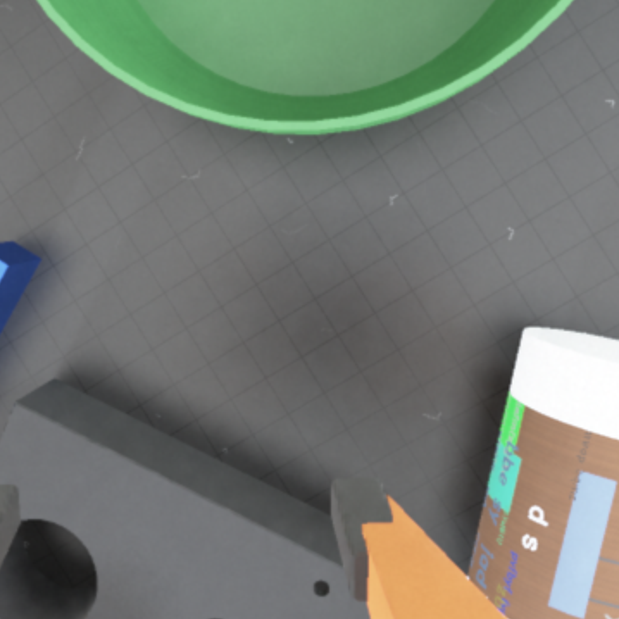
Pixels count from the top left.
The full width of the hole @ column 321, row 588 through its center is 4 millimeters.
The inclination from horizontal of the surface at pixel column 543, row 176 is 0 degrees.
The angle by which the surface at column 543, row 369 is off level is 61 degrees.
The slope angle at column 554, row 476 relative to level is 41 degrees.
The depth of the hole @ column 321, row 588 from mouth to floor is 4 millimeters.
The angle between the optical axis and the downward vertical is 8 degrees.
